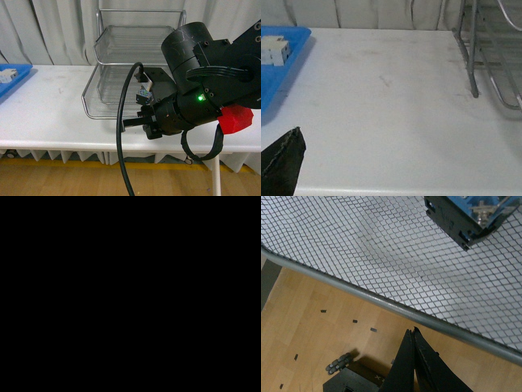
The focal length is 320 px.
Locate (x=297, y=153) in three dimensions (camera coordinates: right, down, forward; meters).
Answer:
(-0.028, 0.016, 0.099)

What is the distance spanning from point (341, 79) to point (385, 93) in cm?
9.3

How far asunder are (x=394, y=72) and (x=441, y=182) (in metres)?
0.263

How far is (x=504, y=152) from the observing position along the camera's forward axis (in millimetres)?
453

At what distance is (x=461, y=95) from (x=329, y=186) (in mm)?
272

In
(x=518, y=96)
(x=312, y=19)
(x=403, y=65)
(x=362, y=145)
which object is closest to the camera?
(x=518, y=96)

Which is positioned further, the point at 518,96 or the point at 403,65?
the point at 403,65

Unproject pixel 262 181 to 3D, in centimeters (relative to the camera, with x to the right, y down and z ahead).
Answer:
(-3.1, 2.0, 7.9)

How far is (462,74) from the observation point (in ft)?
2.013

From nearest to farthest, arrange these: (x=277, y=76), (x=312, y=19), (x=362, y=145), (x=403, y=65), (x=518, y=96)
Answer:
(x=518, y=96) → (x=362, y=145) → (x=277, y=76) → (x=403, y=65) → (x=312, y=19)

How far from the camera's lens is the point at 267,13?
2.374 feet

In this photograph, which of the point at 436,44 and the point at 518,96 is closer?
the point at 518,96

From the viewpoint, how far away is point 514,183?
0.413 meters

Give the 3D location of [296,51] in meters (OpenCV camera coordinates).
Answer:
(-0.190, -0.094, 0.649)

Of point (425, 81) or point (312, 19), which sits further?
point (312, 19)

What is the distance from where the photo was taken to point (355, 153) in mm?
456

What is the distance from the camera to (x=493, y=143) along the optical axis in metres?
0.467

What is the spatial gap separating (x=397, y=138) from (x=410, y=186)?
0.083 metres

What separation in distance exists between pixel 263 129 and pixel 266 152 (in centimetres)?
43.5

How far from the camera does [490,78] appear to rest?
60.1 cm

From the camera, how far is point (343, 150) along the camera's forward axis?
46.0cm

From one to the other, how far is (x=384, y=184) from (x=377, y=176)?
0.046ft

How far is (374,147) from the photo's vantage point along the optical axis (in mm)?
464
